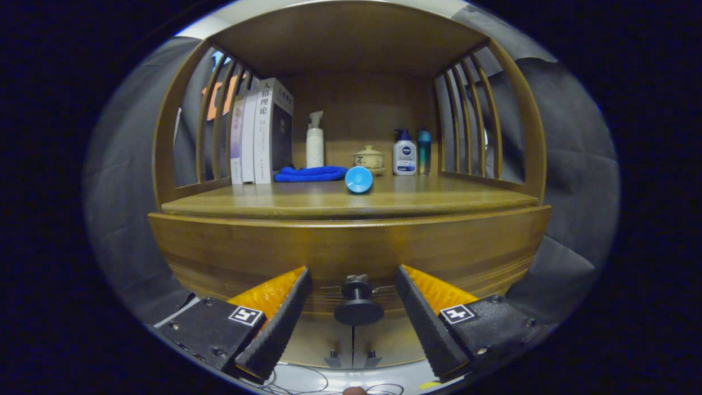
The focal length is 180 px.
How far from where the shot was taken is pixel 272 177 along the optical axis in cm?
34.6

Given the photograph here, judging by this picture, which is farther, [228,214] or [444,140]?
[444,140]

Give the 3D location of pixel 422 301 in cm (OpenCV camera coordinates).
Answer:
(4.1, 6.9, 8.3)

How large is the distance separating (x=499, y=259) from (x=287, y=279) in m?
0.22

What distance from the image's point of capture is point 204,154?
251mm

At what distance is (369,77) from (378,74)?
3.3 cm

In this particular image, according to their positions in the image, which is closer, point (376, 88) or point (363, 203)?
point (363, 203)

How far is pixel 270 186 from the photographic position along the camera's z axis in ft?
0.93

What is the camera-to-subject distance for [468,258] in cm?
14.0

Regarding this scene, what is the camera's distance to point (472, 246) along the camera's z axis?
0.450 feet

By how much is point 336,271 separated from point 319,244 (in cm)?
3.2

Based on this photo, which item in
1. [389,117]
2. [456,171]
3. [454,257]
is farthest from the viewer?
[389,117]

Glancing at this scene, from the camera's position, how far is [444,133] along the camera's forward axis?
1.421 feet

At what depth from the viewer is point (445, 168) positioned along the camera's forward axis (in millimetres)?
455

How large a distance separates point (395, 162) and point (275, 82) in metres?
0.37

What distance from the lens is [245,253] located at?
132 mm

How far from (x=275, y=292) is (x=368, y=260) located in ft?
0.25

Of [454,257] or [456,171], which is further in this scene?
[456,171]

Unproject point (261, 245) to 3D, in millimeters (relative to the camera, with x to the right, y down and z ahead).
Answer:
(-74, 45, 131)

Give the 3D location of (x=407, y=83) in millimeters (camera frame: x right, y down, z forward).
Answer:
(174, -406, 433)

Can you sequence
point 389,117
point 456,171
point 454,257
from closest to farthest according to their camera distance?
1. point 454,257
2. point 456,171
3. point 389,117

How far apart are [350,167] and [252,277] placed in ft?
1.33

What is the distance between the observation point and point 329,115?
456 millimetres
